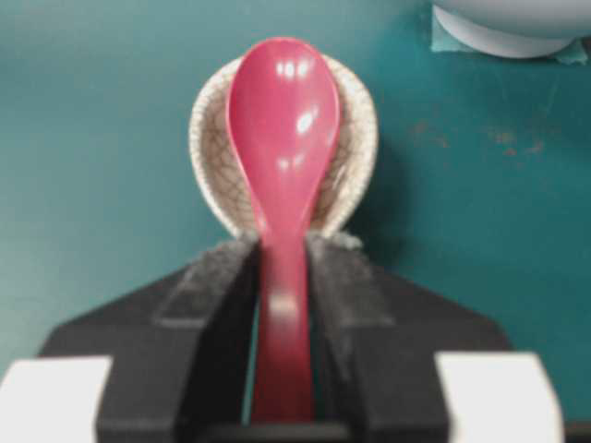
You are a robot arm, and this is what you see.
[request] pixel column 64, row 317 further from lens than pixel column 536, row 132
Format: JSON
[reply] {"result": false}
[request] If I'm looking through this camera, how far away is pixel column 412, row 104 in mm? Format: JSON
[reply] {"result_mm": 242}
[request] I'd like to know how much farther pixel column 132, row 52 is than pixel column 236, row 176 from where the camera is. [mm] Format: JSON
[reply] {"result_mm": 61}
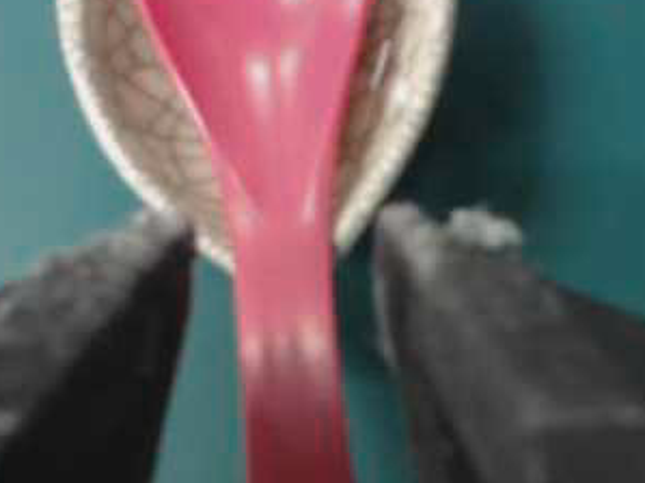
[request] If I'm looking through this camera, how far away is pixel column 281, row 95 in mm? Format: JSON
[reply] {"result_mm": 202}
